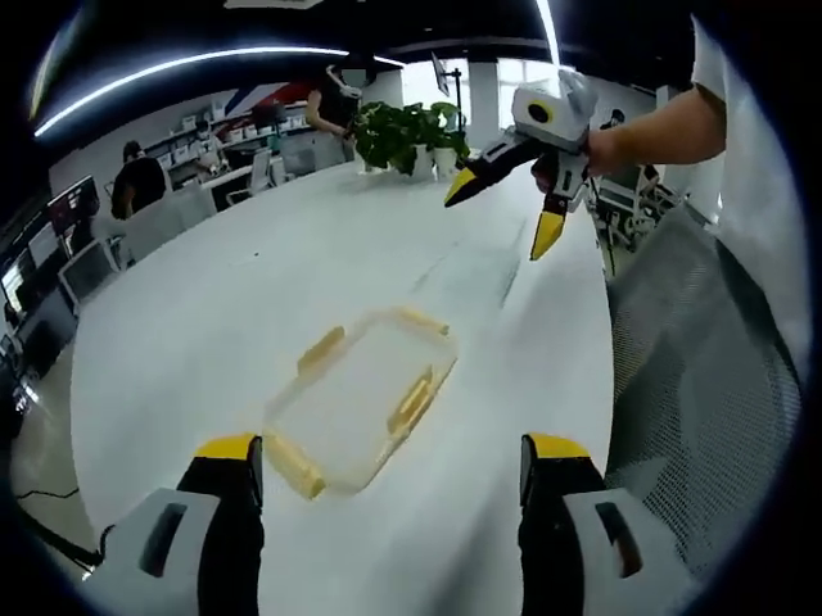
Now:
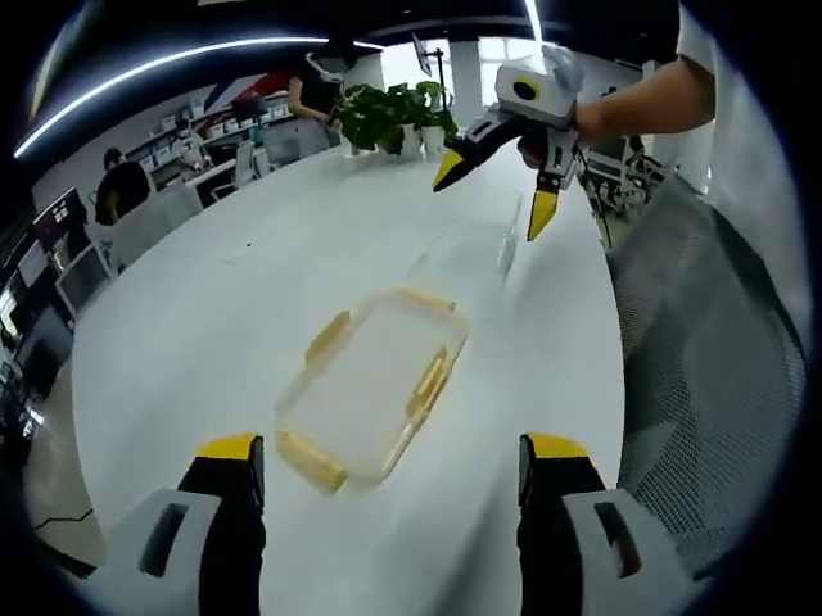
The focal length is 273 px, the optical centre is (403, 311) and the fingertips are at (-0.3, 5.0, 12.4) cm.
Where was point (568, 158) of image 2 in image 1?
[577, 181]
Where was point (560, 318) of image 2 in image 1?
[553, 345]
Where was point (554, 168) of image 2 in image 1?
[562, 191]
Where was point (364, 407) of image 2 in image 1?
[349, 420]
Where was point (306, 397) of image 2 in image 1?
[297, 403]
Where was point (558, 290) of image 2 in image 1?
[554, 317]
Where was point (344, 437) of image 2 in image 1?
[328, 447]
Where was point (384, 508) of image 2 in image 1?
[366, 516]
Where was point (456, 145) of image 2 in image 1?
[469, 165]
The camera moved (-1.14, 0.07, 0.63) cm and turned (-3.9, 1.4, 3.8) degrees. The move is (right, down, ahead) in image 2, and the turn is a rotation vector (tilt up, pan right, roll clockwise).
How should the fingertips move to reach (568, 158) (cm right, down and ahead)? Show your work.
Match in image 1: (577, 181)
Lens distortion: too large to triangulate
Depth: about 19.7 cm
Right of the camera: about 16.0 cm
Down from the camera: about -14.8 cm
From the fingertips = (right, down, depth) - fingertips = (16.0, -14.8, 19.7) - (-0.3, 5.0, 12.4) = (16.3, -19.8, 7.3) cm
Is that point where the fingertips would close? no
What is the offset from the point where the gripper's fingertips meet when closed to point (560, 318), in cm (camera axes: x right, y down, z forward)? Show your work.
Match in image 1: (553, 345)
Lens distortion: too large to triangulate
Depth: about 24.9 cm
Right of the camera: about 16.3 cm
Down from the camera: about 0.8 cm
From the fingertips = (right, down, depth) - fingertips = (16.3, 0.8, 24.9) - (-0.3, 5.0, 12.4) = (16.6, -4.2, 12.5) cm
Is that point where the fingertips would close? no
